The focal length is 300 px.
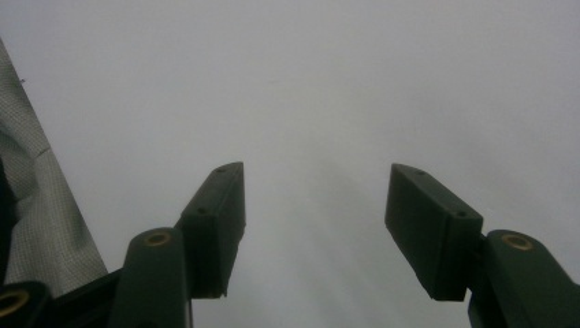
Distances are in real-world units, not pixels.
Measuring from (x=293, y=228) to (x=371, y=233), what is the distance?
0.045 m

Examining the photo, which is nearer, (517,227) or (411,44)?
(517,227)

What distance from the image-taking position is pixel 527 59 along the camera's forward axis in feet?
0.655

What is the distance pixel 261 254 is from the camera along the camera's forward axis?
0.171m

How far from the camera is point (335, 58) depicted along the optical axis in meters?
0.208

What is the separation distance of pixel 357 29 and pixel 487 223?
153 millimetres

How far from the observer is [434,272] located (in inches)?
2.96

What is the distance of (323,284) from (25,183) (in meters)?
0.293

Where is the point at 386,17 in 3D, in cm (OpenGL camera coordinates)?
(7.1, 10.8, -21.7)

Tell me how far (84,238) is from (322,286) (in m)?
0.198

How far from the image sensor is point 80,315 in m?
0.060

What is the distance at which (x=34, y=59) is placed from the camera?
0.223 m

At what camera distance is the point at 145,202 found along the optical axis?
0.607ft

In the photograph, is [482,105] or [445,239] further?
[482,105]

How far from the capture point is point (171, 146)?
19.5 centimetres

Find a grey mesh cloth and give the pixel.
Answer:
(33, 205)

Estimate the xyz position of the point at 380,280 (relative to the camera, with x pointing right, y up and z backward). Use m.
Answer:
(0.050, -0.064, -0.162)

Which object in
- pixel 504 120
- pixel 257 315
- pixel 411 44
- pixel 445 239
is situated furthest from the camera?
pixel 411 44
